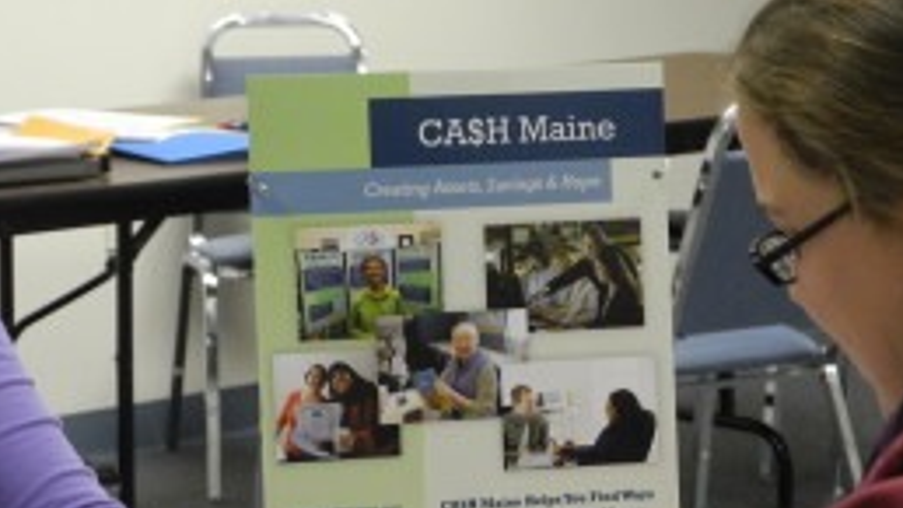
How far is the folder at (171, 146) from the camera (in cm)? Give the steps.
Edges: (114, 153), (248, 140)
True size ≈ 21.9 cm
Apparent size = √((248 - 114)² + (153 - 140)²) = 135 px
Focal length ≈ 2560 px
Depth = focal length · true size / apparent size = 2560 · 21.9 / 135 = 415.3 cm
